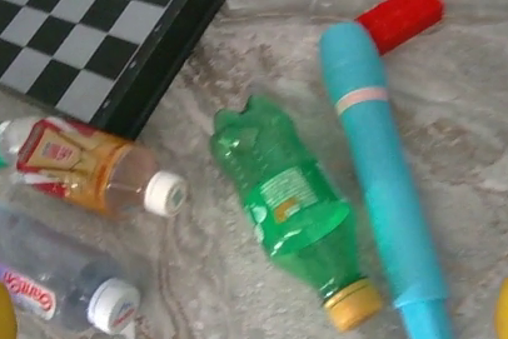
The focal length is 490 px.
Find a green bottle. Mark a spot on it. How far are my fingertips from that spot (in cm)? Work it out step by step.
Where the fingertips would meet: at (256, 303), depth ≈ 9.3 cm
Green bottle: at (287, 193), depth ≈ 29.1 cm
Ahead = object depth - fingertip depth = 29.1 - 9.3 = 19.8 cm
Right of the fingertips ≈ 2.1 cm
Down from the fingertips ≈ 0.9 cm
Total distance = sqrt(ahead^2 + right^2 + down^2) = sqrt(19.8^2 + 2.1^2 + 0.9^2) = 19.9 cm
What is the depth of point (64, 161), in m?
0.35
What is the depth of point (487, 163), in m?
0.33
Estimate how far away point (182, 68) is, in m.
0.44
